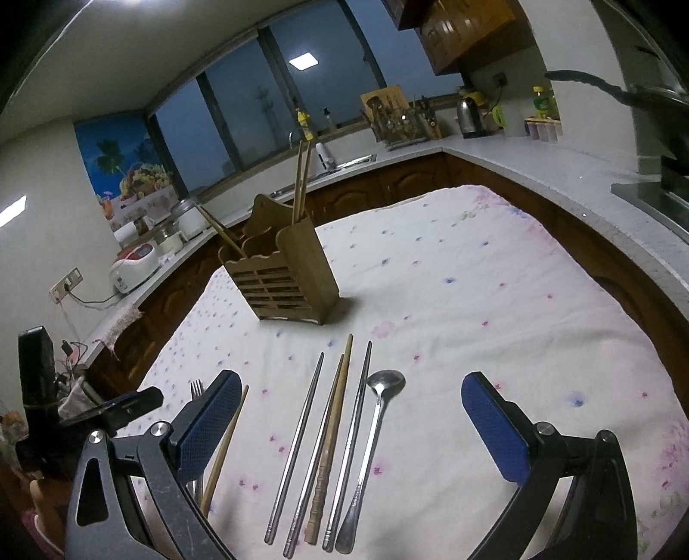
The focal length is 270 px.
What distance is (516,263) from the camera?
1.003 feet

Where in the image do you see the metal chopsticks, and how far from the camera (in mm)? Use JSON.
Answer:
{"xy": [297, 435], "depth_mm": 228}

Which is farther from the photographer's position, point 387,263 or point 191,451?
point 387,263

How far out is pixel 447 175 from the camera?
120.7 cm

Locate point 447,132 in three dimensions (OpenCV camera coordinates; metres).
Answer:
(0.664, -1.102, 1.467)

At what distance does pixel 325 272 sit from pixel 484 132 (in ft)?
4.23

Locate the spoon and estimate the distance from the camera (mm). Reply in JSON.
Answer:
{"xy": [375, 435], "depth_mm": 204}

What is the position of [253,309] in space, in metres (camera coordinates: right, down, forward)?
(-0.164, 0.025, 0.430)

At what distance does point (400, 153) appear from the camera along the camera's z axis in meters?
1.29

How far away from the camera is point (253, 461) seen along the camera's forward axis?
0.21m

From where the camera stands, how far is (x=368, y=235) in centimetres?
55.5

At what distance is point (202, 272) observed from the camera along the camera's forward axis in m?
1.38

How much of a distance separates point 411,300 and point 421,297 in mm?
14

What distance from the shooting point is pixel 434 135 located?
1405mm

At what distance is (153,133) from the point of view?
5.357ft

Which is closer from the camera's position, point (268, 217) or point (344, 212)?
point (268, 217)

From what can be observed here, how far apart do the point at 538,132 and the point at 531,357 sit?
99.6cm

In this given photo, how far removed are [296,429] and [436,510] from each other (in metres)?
0.15
